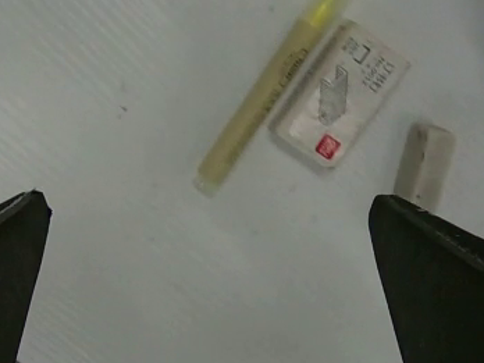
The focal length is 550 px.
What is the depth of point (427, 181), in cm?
22.0
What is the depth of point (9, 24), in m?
0.221
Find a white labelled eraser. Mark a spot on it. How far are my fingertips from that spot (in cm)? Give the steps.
Where the fingertips would meet: pixel (205, 205), depth: about 14.9 cm
White labelled eraser: pixel (340, 93), depth: about 21.5 cm
Ahead = object depth - fingertip depth = 21.5 - 14.9 = 6.6 cm
Right of the fingertips: about 5.3 cm
Down from the fingertips: about -3.4 cm
Total distance = sqrt(ahead^2 + right^2 + down^2) = sqrt(6.6^2 + 5.3^2 + (-3.4)^2) = 9.1 cm
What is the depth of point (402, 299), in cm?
12.3
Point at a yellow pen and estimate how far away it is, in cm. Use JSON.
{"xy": [280, 82], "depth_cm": 22.1}
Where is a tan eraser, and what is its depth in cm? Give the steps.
Position in the image: (423, 162)
Opposite edges: (401, 158), (446, 172)
Size in the image = sqrt((446 - 401)^2 + (172 - 158)^2) = 47 px
True size: about 1.9 cm
Distance from the camera = focal length * true size / size in the image = 550 * 1.9 / 47 = 22.2 cm
